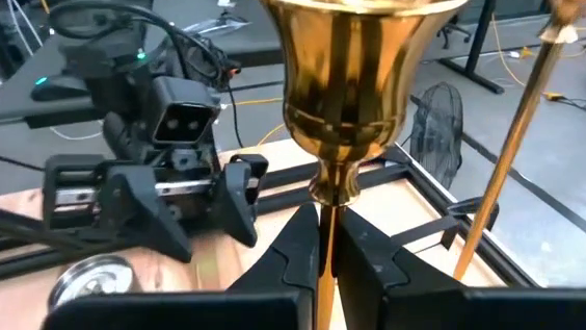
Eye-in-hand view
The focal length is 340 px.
<question>Quick one: depth of the tall gold candle stick holder at (357,34)?</question>
<answer>6.4 cm</answer>
<question>How far is the tall gold candle stick holder at (357,34) from pixel (440,21)?</question>
<answer>1.8 cm</answer>
<question>Let me know the depth of pixel (556,197).</question>
<answer>177.3 cm</answer>
<question>I want to know how far pixel (422,77) is from the camera.</question>
<answer>302.6 cm</answer>
<question>Figure out whether pixel (552,101) or pixel (440,21) is nearer the camera.</question>
<answer>Pixel (440,21)</answer>
<question>camera to pixel (471,220) longer than camera to pixel (432,145)?</question>
<answer>Nope</answer>
